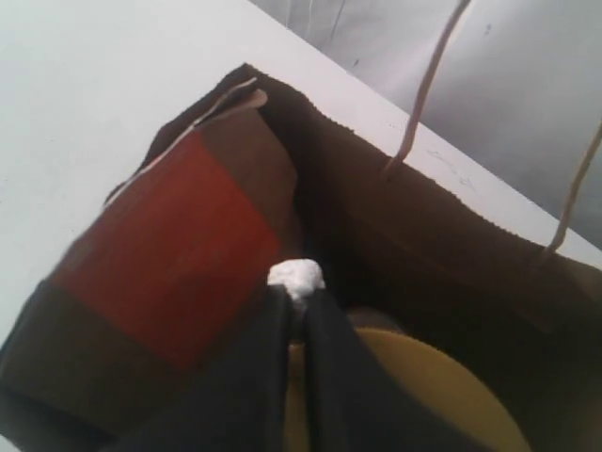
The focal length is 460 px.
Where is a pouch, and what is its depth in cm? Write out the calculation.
Location: (180, 255)
Endpoints: (71, 247), (587, 264)
Size in pixels = √((587 − 71)² + (264 − 247)²) = 516 px
True size ≈ 18.6 cm
Depth = focal length × true size / size in pixels = 460 × 18.6 / 516 = 16.6 cm
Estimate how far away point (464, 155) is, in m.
0.55
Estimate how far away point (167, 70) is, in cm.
53.3
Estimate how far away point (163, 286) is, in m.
0.16
